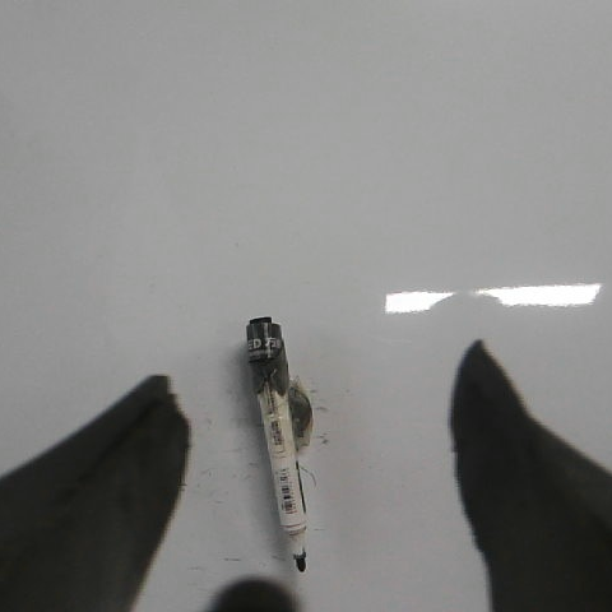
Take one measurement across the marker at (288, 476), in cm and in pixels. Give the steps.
Actual span ≈ 13.7 cm
Endpoints: (260, 317), (305, 567)
Span in the image = sqrt((305 - 260)^2 + (567 - 317)^2) = 254 px
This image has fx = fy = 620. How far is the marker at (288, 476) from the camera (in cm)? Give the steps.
Distance = focal length * actual span / span in the image = 620 * 13.7 / 254 = 33.4 cm
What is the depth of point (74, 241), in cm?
38.2
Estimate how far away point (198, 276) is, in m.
0.378
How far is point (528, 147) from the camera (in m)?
0.382
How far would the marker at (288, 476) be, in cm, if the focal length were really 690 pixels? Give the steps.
Distance = focal length * actual span / span in the image = 690 * 13.7 / 254 = 37.2 cm
